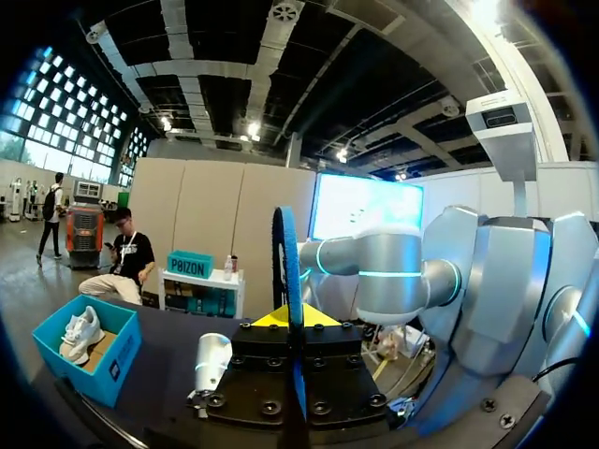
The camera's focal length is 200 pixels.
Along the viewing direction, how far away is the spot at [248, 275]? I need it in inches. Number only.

84.2

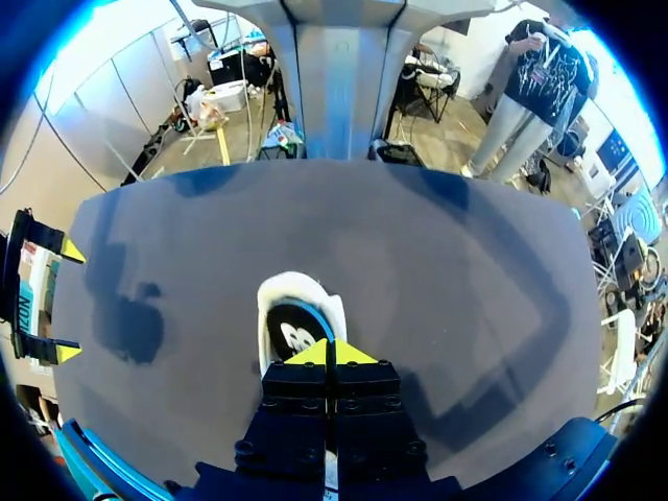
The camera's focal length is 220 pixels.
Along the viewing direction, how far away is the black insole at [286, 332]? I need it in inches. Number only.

6.5

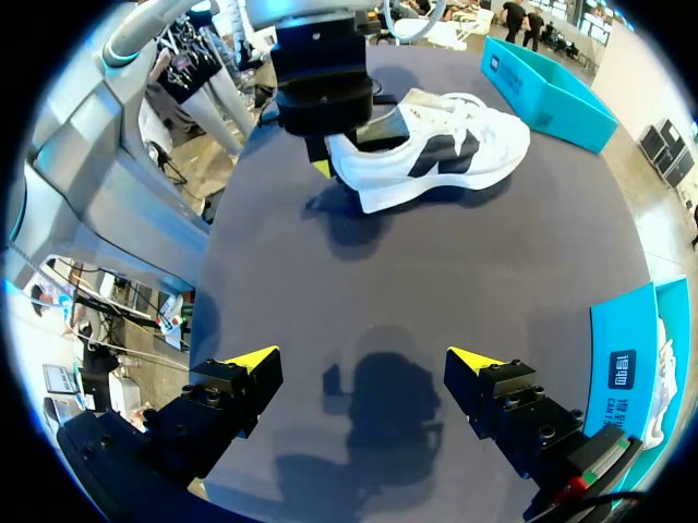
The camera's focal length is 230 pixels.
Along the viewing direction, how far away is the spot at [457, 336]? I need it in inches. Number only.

9.8

